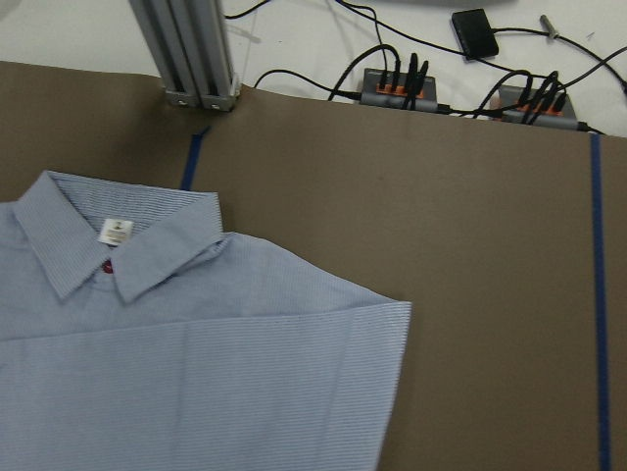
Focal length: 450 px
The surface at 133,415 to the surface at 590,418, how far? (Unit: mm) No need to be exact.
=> 383
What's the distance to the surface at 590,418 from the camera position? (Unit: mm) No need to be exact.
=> 386
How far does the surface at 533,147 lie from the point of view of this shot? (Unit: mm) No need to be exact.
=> 460
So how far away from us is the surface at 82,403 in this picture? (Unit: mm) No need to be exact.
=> 367
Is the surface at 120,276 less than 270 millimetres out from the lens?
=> No
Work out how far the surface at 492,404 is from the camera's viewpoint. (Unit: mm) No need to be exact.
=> 386
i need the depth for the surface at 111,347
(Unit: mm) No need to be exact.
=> 387
